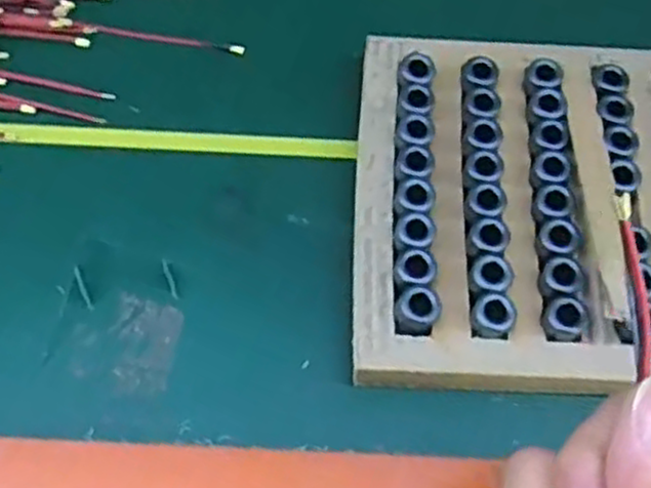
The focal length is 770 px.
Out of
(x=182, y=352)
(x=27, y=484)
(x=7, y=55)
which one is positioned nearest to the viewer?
(x=27, y=484)

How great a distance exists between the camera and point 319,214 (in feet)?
1.21

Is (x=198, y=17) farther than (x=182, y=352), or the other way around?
(x=198, y=17)

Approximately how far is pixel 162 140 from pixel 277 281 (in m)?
0.10

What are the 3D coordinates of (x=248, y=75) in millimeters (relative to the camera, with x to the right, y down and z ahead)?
(-41, -89, 411)

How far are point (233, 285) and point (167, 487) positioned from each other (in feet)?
0.30

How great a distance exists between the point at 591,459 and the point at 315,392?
0.491ft

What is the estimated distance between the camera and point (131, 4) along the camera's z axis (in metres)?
0.43

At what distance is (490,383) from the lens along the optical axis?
31.1 centimetres

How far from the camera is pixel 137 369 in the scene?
337mm

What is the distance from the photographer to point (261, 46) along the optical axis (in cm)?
42.2

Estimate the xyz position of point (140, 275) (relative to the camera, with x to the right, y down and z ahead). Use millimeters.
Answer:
(-84, 14, 357)

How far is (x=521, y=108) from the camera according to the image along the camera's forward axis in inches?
14.62

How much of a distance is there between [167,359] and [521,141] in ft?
0.63

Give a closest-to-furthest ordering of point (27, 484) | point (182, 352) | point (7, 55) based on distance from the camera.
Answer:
point (27, 484), point (182, 352), point (7, 55)

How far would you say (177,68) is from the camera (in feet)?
1.34

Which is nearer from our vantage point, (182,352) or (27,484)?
(27,484)

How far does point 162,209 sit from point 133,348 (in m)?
0.07

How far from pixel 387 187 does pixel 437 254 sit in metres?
0.04

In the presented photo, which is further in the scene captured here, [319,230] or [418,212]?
[319,230]

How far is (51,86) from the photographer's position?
1.331 ft

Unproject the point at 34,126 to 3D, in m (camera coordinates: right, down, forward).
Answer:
(-0.145, -0.058, 0.392)

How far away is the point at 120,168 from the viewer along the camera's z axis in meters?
0.38
